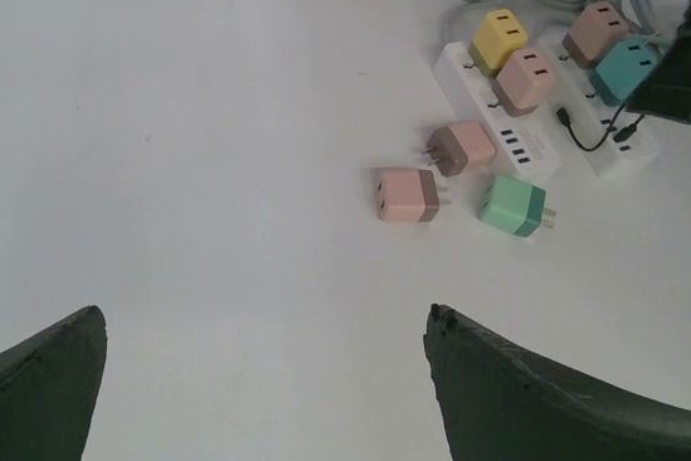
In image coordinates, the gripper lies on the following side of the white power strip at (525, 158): left.
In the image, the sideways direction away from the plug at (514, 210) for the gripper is left.
